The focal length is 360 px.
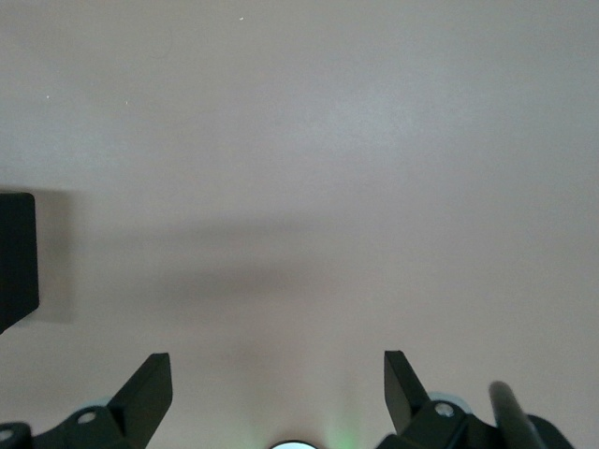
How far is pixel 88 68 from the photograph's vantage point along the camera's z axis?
1.972 ft

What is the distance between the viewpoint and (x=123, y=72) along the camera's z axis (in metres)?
0.600

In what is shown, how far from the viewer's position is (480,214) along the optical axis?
62.2 cm

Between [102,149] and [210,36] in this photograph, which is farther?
[102,149]

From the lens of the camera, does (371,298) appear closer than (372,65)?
No

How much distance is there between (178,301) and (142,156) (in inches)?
10.56

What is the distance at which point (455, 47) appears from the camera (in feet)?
1.888

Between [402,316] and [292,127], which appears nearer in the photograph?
[292,127]

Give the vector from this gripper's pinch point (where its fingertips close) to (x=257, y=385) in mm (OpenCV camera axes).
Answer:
(-74, 248, 530)

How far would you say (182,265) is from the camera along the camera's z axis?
2.154 feet

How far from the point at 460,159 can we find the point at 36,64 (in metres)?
0.732

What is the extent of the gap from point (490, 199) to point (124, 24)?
67.8 centimetres

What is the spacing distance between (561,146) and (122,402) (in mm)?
712

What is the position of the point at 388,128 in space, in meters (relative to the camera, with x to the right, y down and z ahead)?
(0.145, -0.162, 0.602)

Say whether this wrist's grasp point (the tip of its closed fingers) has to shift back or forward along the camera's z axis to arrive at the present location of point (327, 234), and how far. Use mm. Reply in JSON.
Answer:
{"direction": "forward", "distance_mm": 474}

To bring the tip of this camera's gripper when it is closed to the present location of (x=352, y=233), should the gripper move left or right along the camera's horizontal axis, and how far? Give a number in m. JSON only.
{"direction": "right", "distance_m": 0.099}

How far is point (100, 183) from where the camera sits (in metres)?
0.634

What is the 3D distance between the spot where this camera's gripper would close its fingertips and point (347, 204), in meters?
0.482

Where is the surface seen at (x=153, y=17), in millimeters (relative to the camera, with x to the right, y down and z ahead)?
(-241, -340, 583)

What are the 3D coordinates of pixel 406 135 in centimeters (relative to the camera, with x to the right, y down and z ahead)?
(17.5, -15.2, 60.3)

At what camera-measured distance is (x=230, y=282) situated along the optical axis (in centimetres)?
65.9

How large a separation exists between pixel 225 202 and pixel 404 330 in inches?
15.75

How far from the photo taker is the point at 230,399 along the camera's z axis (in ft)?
2.301

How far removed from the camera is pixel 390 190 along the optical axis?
62.0 centimetres

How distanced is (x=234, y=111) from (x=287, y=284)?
0.315 meters
